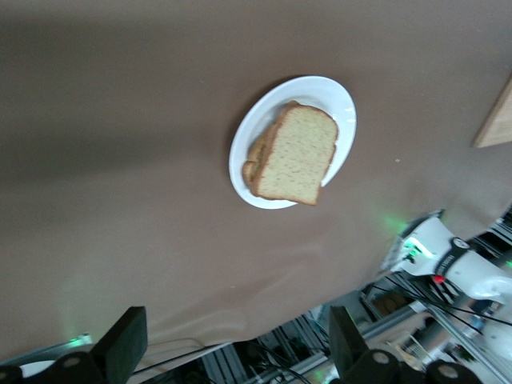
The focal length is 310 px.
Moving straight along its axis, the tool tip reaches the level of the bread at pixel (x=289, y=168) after 0.292 m.
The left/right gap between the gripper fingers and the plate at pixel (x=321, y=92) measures 0.099 m to the right.
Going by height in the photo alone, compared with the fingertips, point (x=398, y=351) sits lower.
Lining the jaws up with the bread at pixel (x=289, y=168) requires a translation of 0.054 m to the right and 0.076 m up.
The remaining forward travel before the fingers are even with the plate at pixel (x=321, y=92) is 0.296 m.
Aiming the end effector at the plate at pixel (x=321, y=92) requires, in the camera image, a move up.
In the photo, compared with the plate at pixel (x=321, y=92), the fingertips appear lower.
